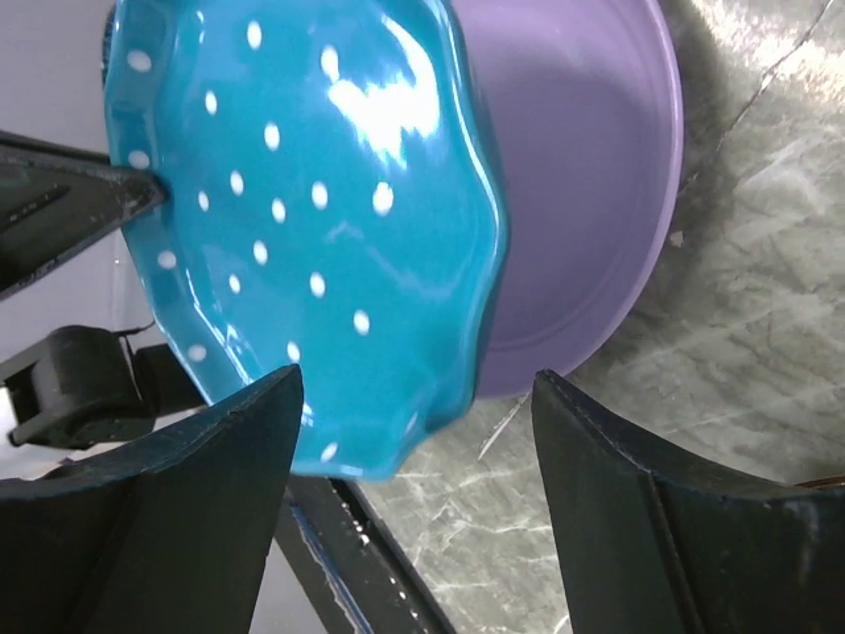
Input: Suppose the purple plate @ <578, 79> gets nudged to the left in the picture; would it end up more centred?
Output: yes
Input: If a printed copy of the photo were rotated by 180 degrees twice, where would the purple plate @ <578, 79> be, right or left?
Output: right
